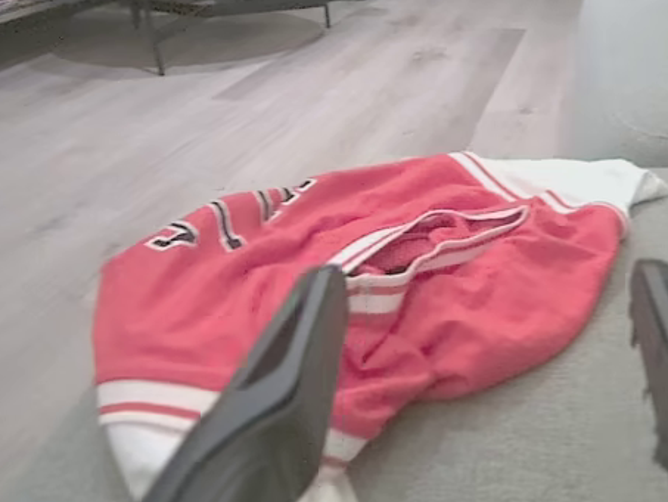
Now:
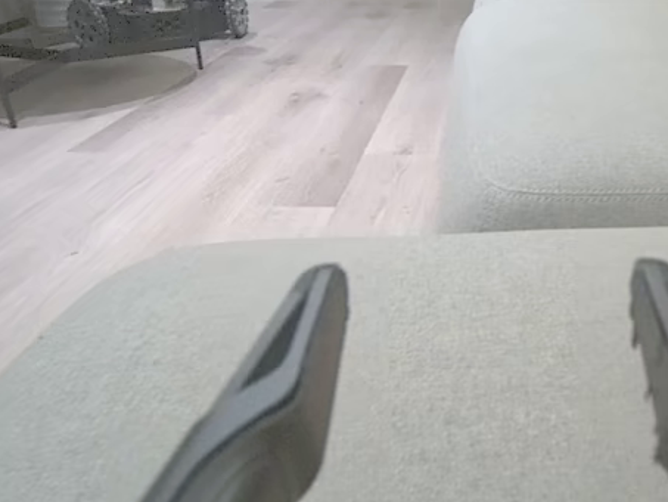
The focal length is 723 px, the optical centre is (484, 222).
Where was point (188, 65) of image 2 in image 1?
[316, 24]
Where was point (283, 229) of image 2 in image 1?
hidden
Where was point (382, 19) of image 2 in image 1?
out of view
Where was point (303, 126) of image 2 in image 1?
[425, 83]
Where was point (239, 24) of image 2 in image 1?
out of view
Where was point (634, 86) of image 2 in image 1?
out of view
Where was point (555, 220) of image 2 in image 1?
out of view
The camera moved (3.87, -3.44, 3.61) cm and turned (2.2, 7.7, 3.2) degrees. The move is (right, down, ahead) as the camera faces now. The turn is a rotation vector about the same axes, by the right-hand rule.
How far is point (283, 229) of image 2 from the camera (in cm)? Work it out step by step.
Match in image 1: hidden, so can't triangulate
Estimated depth: about 137.5 cm
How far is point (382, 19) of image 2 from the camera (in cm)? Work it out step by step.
Match in image 1: out of view, so can't triangulate
Estimated depth: about 340.6 cm
